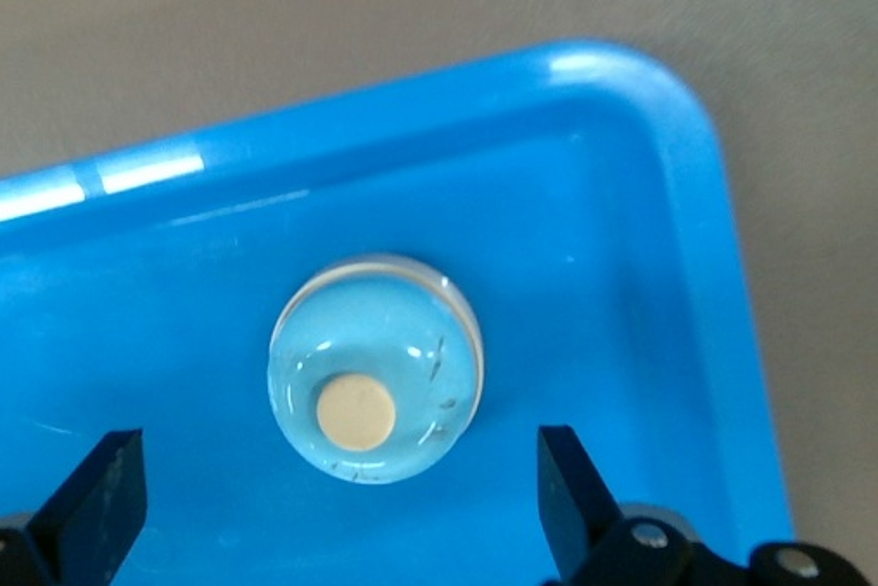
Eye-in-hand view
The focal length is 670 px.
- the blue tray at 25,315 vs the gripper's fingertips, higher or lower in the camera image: higher
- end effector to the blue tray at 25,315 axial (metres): 0.065
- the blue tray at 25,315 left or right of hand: left
